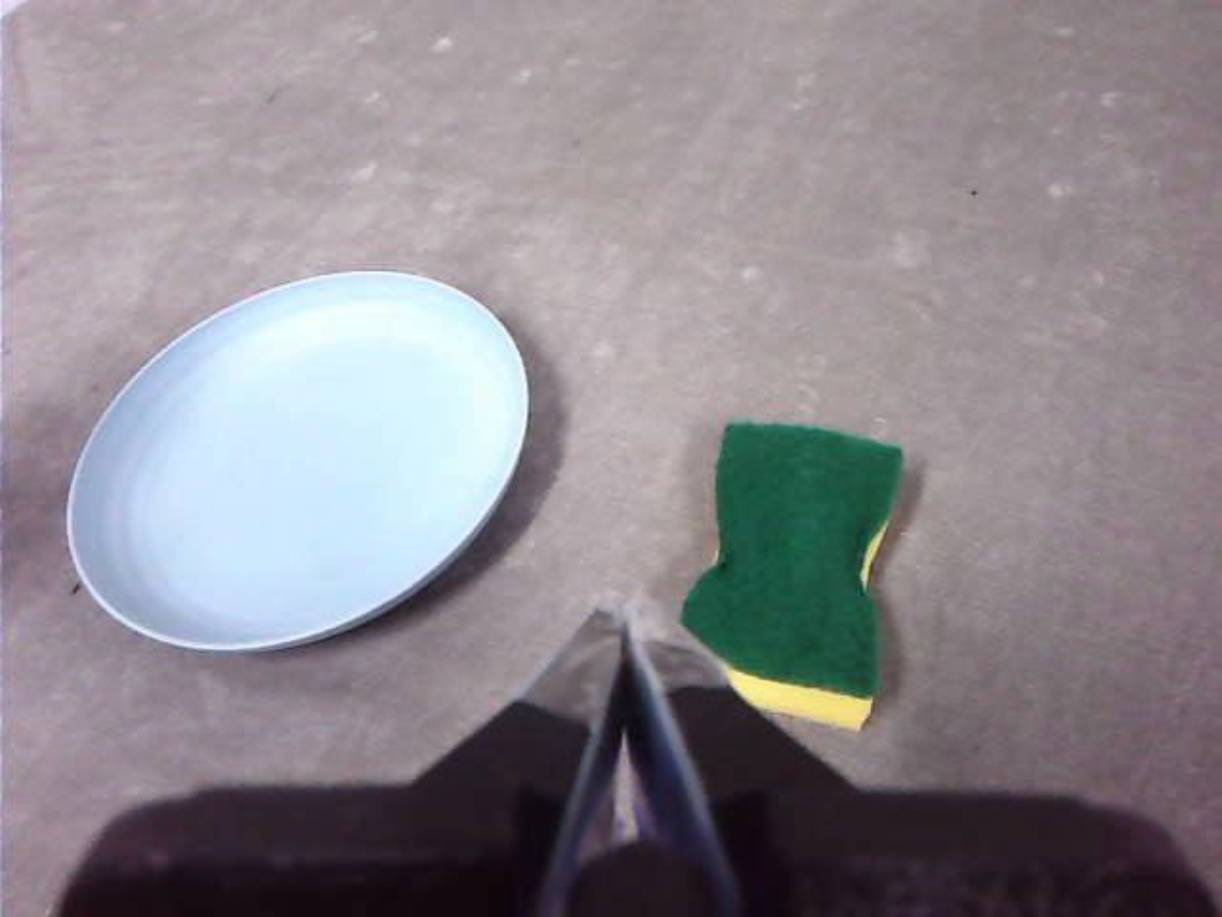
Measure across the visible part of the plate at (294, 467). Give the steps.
Actual size ≈ 20.1 cm
Edges: (80, 572), (517, 353)
Apparent size = √((517 - 80)² + (572 - 353)²) = 489 px
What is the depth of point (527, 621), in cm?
33.6
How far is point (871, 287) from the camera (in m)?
0.415
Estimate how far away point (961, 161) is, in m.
0.459
